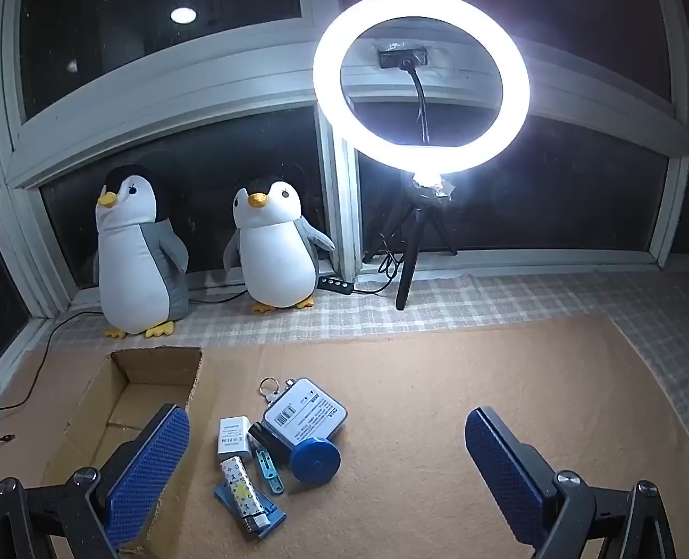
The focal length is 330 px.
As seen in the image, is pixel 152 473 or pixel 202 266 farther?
pixel 202 266

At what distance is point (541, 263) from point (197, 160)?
2.352 ft

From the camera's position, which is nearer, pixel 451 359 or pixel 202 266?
pixel 451 359

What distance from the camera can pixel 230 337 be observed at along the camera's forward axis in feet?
1.608

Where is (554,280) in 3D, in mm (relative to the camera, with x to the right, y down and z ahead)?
(430, -8, 575)

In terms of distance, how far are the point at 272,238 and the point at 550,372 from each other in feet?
1.467

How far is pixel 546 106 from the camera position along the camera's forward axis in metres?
0.447

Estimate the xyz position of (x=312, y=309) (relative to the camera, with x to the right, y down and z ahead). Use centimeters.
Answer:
(-5.2, 4.9, 54.1)

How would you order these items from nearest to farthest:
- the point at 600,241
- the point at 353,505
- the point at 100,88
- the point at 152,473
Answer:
1. the point at 152,473
2. the point at 353,505
3. the point at 100,88
4. the point at 600,241

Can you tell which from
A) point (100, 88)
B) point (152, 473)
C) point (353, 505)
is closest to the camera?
point (152, 473)

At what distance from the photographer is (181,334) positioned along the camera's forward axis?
1.653 feet

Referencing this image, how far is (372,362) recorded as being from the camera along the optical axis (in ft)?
1.397

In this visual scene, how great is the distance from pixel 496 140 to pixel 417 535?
1.496 ft

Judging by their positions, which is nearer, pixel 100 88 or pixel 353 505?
pixel 353 505

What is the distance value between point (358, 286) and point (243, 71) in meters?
0.410

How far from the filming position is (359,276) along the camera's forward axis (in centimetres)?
61.2

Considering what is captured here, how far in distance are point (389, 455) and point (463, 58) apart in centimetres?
54.0

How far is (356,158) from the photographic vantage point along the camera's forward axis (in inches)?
19.96

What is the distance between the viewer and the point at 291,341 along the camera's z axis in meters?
0.476

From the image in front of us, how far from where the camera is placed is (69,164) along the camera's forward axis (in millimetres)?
442

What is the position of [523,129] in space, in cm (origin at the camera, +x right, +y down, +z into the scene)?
(33.8, -28.9, 50.6)

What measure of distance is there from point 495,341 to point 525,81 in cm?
35.9

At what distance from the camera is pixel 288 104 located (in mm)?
459
